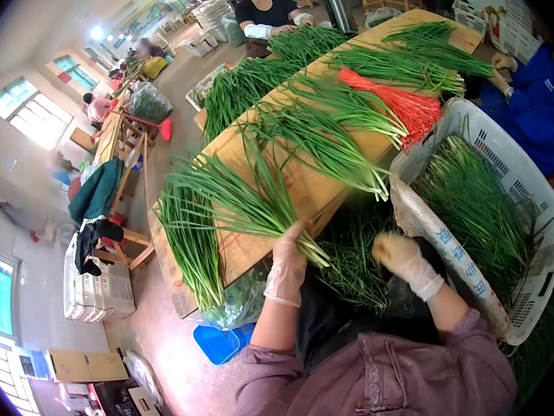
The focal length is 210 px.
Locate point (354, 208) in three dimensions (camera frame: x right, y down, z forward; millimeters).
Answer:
(306, 4, 806)

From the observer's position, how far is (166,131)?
1889 millimetres

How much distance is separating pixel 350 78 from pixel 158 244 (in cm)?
81.5

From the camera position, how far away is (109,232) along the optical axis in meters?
0.914

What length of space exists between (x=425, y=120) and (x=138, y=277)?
2.051 meters

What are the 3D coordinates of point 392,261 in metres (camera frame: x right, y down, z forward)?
(0.224, 0.105, 0.362)

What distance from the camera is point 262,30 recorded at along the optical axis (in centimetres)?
98.8

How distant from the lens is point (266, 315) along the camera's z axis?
343mm

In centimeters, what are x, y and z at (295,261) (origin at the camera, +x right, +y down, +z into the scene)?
(3.4, 9.5, 37.0)

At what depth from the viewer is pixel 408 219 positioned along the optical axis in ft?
1.738

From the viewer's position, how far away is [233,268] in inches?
19.63

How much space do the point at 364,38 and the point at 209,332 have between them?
162.6cm

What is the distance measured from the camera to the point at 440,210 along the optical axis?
55.8 centimetres

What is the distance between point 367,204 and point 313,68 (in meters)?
0.550

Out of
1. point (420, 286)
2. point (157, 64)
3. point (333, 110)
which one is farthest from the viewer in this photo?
point (157, 64)

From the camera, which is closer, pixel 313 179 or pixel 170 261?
pixel 313 179

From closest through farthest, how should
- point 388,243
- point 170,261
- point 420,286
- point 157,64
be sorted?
point 420,286 < point 388,243 < point 170,261 < point 157,64

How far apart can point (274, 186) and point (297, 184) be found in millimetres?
61

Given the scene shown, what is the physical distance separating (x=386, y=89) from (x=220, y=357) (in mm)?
1280

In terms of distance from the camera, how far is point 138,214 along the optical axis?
1.631m

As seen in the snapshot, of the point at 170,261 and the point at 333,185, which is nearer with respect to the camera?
the point at 333,185

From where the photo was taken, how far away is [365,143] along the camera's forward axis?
0.475m
